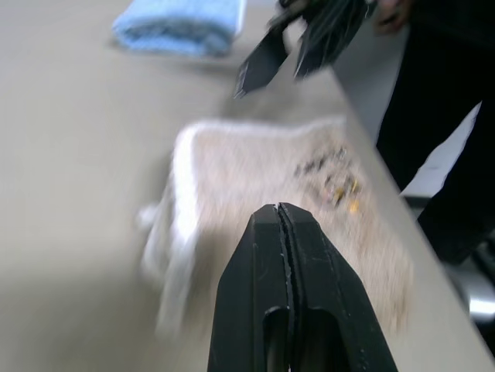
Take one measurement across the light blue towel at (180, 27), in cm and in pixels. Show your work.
Physical size ≈ 15.8 cm
Endpoints: (112, 27), (240, 27)
Size in the image = 240 - 112 = 128 px
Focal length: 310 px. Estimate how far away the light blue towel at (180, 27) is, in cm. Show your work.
Distance from the camera = focal length · physical size / size in the image = 310 · 15.8 / 128 = 38.3 cm
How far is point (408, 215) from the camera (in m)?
0.218
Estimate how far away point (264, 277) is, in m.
0.063
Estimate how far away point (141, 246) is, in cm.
17.4
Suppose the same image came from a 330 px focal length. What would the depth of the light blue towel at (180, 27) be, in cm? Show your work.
Distance from the camera = focal length · physical size / size in the image = 330 · 15.8 / 128 = 40.7 cm
